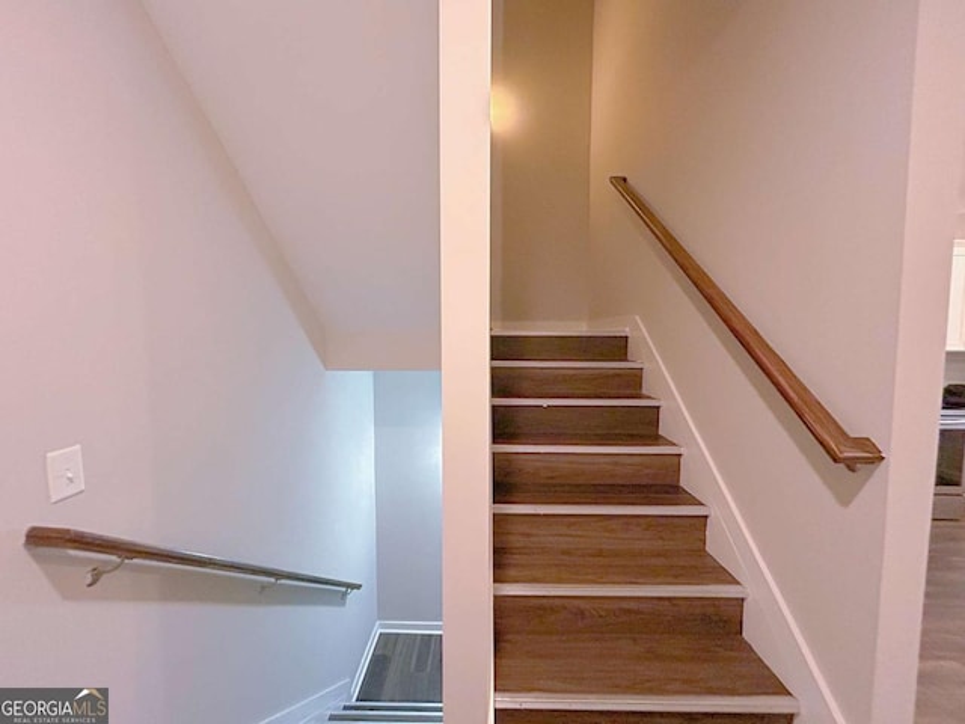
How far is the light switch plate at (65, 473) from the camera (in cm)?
129.6
